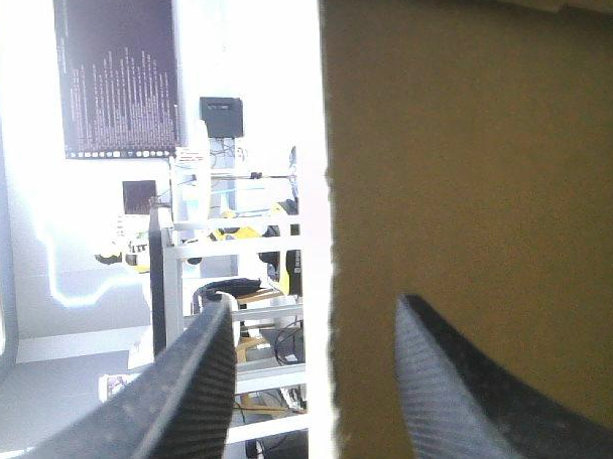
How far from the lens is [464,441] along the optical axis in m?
0.074

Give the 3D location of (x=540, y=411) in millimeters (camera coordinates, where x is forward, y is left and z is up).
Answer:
(73, -33, -26)

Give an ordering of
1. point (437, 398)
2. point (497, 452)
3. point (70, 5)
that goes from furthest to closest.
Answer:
point (70, 5)
point (437, 398)
point (497, 452)

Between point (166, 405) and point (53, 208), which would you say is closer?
point (166, 405)

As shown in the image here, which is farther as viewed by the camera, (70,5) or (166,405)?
(70,5)

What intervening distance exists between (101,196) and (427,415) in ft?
14.451

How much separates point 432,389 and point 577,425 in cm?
2.6

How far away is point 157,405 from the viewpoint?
76mm

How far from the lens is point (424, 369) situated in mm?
94

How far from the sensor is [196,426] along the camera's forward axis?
88 mm

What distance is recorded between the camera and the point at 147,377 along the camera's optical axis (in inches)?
3.34

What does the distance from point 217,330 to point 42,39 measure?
4389mm

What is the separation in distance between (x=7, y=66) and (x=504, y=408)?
4480 mm

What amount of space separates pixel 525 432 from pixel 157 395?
5.3 cm

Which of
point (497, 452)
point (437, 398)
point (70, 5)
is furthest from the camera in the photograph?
point (70, 5)

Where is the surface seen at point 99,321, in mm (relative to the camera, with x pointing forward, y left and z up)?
(4418, 1800, -800)

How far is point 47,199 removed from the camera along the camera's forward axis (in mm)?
4032

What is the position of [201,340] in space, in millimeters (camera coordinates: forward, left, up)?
(96, 20, -21)

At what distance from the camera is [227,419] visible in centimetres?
11.1

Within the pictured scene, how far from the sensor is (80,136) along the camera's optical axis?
12.611 ft

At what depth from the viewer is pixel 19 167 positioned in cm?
391.5

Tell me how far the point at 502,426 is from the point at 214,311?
0.063 metres
